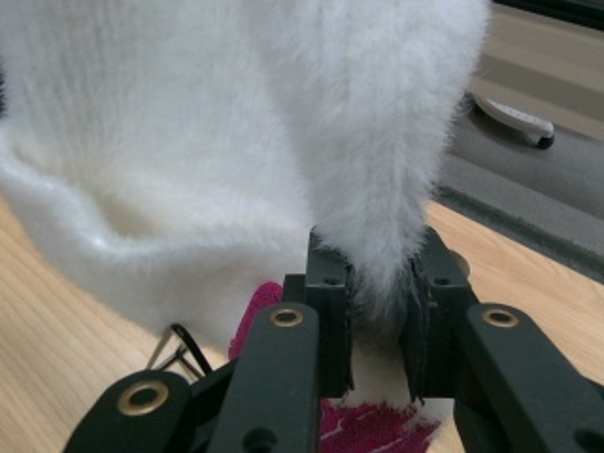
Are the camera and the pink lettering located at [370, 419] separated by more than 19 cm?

no

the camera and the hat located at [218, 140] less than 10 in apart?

yes

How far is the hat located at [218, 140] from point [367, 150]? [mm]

Straight line: 81 mm.

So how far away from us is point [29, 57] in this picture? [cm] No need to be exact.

It's 14 cm away.

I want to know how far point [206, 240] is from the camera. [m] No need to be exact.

Roughly 0.15 m from the viewpoint.

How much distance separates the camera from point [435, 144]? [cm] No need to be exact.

I'd say 8 cm.

